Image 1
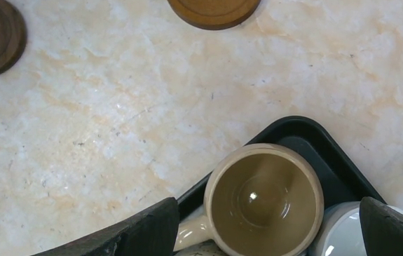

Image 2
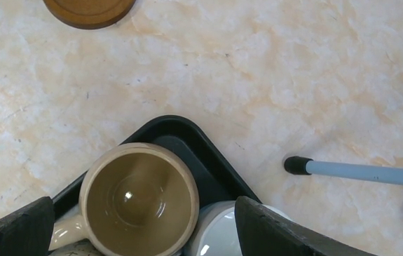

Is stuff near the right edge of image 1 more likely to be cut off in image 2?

no

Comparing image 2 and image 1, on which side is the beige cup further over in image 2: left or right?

left

